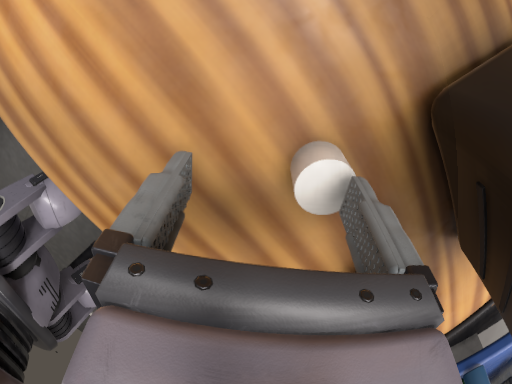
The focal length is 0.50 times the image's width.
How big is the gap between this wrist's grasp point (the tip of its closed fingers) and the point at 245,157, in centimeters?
4.9

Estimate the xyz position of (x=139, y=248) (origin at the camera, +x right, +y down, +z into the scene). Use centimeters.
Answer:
(-3.2, 1.6, 6.5)

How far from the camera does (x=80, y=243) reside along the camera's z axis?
4.581ft

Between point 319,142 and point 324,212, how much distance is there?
0.051 m

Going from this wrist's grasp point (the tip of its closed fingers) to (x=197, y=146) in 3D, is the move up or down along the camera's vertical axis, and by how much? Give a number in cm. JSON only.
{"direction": "up", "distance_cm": 3.0}

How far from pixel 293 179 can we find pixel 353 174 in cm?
4.1

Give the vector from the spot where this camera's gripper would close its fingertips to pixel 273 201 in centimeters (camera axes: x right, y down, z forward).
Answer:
(0.6, 1.3, 6.1)

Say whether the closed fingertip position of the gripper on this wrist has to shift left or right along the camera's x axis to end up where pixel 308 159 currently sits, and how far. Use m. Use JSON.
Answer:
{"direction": "right", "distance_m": 0.026}

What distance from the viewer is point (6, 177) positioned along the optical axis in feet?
3.750

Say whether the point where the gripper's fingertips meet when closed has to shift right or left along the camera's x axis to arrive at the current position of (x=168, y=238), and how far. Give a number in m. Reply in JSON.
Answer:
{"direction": "left", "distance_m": 0.050}

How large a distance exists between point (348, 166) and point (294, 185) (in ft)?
0.125

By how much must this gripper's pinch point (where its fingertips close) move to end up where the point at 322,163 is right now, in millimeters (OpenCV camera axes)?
(33, -13, 5)

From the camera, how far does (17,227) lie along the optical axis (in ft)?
1.092

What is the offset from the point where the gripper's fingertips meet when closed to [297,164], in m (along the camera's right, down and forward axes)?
(0.020, -0.014, 0.023)

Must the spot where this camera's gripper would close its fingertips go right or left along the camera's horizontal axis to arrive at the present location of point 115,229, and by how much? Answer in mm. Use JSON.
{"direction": "left", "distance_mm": 59}

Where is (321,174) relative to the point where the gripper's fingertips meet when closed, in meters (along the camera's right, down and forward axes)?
(0.033, -0.006, 0.007)

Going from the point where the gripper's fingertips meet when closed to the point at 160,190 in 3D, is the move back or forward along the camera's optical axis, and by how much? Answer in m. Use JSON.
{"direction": "back", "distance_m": 0.047}

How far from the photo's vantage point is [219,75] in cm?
16.1

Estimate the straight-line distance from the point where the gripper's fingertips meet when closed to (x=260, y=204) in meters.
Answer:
0.066

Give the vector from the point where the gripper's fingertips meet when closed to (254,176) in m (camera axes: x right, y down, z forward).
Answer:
(-0.010, -0.007, 0.049)
